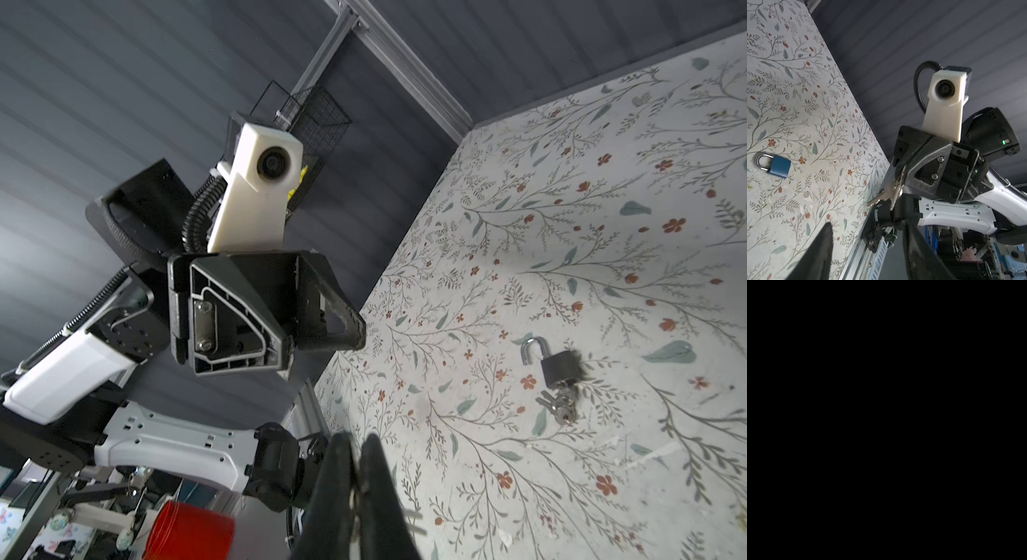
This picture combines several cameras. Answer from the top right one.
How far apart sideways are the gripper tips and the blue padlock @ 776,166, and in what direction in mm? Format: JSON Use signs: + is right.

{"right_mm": -178}

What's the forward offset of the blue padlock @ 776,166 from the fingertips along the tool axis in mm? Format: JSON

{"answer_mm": 197}

